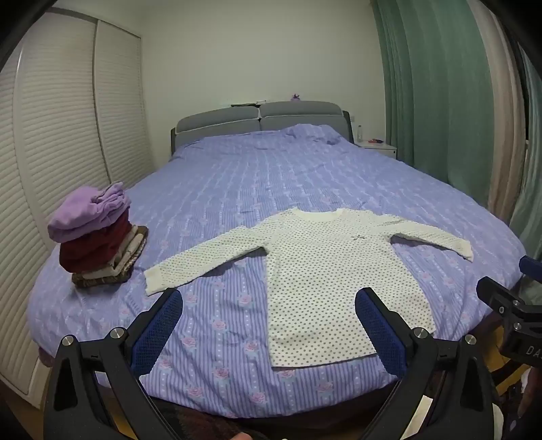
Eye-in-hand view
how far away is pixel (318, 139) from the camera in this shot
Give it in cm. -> about 140.4 centimetres
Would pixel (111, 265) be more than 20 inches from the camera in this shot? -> no
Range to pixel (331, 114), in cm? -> about 182.4 centimetres
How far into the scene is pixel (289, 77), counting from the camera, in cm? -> about 180.7 centimetres
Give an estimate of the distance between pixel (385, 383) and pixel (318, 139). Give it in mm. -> about 1508 millimetres
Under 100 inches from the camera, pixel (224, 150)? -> yes
